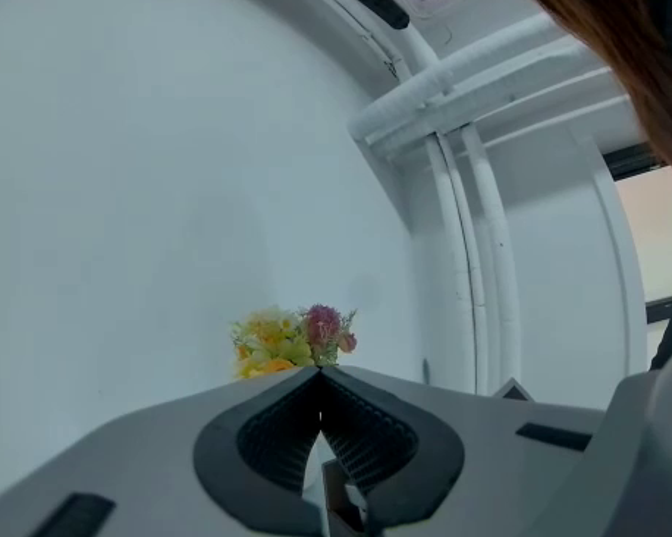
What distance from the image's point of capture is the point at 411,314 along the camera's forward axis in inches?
43.76

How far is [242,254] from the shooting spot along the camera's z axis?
506mm

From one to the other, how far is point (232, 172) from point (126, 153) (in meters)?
0.259

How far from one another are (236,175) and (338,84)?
38.09 inches

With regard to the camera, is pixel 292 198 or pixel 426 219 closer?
pixel 292 198

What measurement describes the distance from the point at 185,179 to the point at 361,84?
144.8cm

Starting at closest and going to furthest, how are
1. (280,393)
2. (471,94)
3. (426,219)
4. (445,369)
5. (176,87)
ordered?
1. (280,393)
2. (176,87)
3. (471,94)
4. (445,369)
5. (426,219)

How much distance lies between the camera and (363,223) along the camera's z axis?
915 millimetres

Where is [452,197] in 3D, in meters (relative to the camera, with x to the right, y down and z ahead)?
(0.531, -0.317, 0.922)

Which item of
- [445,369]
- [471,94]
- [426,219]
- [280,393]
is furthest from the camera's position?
[426,219]

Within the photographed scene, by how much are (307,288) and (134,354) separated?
0.457 metres

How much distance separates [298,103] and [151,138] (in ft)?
1.967

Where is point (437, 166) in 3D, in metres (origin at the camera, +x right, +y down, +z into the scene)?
(0.502, -0.491, 0.977)

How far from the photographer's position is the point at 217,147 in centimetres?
48.7

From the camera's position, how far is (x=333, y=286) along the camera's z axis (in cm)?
72.5

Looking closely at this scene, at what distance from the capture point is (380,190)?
3.592 ft

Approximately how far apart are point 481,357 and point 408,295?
1.478 ft

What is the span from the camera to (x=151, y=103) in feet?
1.167

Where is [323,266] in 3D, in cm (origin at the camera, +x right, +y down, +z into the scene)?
(-4.0, -0.7, 70.5)

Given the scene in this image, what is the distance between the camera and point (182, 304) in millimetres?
387

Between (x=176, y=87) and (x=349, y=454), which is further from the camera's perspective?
(x=176, y=87)

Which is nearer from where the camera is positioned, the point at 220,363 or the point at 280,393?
the point at 280,393

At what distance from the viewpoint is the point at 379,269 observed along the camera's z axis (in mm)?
948
